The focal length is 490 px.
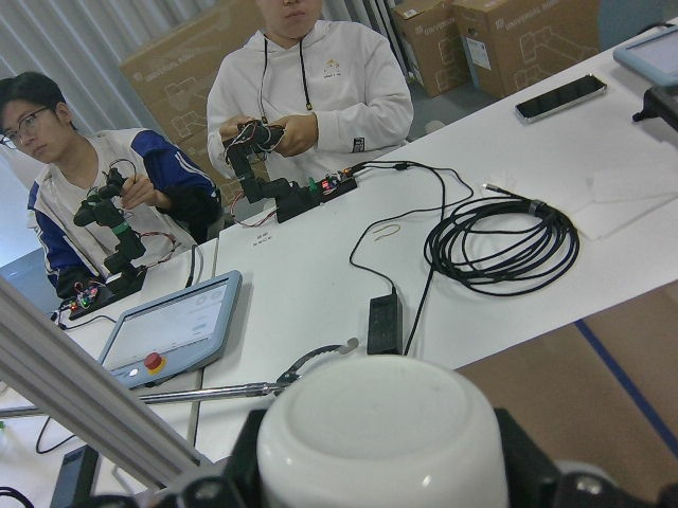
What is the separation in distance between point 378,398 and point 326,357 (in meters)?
0.62

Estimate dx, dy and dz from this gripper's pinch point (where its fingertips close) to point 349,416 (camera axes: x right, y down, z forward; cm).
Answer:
(-1.0, -1.7, -3.2)

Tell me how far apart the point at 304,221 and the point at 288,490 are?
0.96 m

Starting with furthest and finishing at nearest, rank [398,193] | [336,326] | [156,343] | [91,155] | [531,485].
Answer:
[91,155], [398,193], [156,343], [336,326], [531,485]

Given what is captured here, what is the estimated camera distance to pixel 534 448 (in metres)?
0.13

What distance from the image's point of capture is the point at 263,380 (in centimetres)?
76.4

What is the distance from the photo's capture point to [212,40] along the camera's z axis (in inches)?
99.52

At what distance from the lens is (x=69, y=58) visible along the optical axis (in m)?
2.84

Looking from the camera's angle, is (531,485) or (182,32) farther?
(182,32)

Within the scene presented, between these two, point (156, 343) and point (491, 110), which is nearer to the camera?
point (156, 343)

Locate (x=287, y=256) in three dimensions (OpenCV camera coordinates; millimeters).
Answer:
(-115, 11, 992)

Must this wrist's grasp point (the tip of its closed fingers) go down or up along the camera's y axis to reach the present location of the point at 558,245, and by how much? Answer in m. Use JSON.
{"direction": "up", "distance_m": 0.069}

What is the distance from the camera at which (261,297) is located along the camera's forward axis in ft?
3.04

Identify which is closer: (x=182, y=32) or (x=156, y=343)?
(x=156, y=343)

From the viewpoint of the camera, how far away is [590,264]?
67.9 centimetres

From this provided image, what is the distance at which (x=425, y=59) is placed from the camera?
9.137 ft

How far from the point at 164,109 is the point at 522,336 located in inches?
98.44

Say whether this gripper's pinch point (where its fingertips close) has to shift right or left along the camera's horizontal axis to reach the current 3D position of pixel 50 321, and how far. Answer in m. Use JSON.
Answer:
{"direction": "left", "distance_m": 0.272}

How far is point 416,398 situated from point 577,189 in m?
0.77

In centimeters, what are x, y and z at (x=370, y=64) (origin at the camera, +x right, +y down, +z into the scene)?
(7.1, -51.8, 135.4)

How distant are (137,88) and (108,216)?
1.73 metres

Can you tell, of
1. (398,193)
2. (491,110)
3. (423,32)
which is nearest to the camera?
(398,193)

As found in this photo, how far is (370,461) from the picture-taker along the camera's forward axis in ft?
0.37

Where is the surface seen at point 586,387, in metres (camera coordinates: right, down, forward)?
(0.235, 0.133, 0.477)

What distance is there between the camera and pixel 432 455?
11.3cm

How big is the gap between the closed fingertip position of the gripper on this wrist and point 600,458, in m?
0.36

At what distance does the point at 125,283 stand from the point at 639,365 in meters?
1.04
